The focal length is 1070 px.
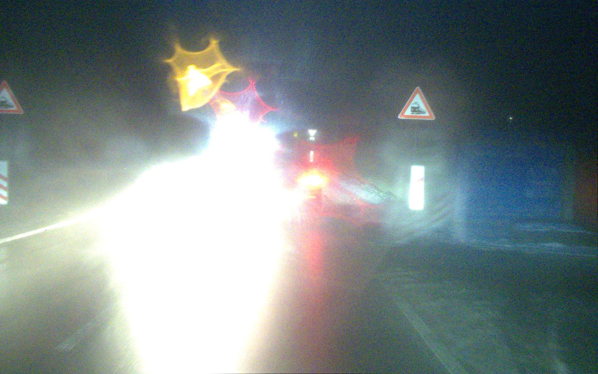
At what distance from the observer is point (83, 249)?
24.7 m

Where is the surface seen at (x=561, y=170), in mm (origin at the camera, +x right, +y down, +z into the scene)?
(5996, -275, 24195)

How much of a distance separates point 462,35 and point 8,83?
1033cm

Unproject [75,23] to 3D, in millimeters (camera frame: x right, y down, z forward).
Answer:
(-5076, -3639, 24442)

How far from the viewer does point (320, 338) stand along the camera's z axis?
31.4 ft

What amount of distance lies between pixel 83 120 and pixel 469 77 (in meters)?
8.91

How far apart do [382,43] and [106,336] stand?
52.5ft

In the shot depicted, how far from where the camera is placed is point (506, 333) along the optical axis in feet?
31.9

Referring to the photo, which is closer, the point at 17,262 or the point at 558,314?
the point at 558,314

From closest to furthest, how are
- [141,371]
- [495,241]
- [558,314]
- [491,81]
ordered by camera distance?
[141,371] < [558,314] < [495,241] < [491,81]

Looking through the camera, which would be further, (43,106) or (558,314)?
(43,106)

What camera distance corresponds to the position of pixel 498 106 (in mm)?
24112

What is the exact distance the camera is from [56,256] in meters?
24.6

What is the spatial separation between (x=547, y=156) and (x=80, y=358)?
17465 millimetres

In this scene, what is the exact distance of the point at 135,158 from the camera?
60.2m

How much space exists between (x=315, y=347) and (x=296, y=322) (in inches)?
47.9

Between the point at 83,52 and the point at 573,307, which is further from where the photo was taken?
the point at 83,52

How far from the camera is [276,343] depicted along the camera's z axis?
9111mm

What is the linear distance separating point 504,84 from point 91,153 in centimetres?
956

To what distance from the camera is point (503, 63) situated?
2408cm

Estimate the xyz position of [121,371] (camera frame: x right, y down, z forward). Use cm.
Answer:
(-129, 137, 786)

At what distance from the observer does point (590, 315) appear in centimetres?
1133

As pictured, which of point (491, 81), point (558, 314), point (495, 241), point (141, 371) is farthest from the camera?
point (491, 81)
